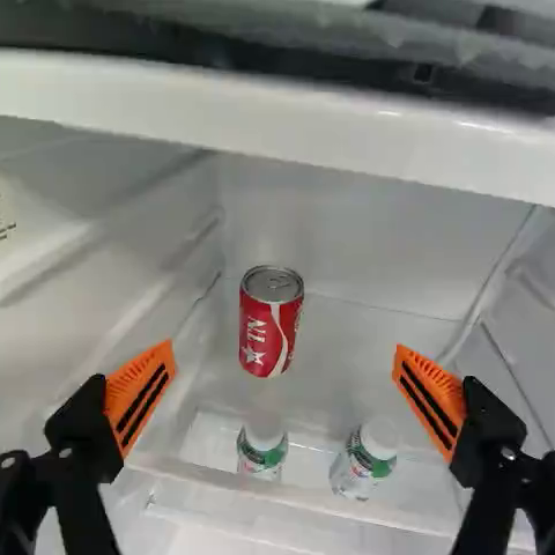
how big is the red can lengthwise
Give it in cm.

10.8

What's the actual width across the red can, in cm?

5.4

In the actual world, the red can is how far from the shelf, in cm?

27.8

